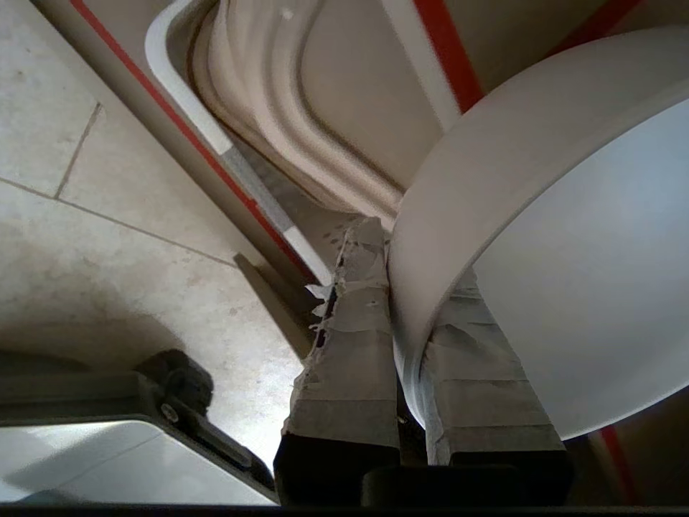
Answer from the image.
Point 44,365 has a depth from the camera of 51.6 cm.
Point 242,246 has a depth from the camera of 54.1 cm.
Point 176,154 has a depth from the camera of 47.7 cm.
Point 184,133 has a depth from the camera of 50.0 cm.
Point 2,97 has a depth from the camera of 48.0 cm.
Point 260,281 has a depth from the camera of 51.9 cm.
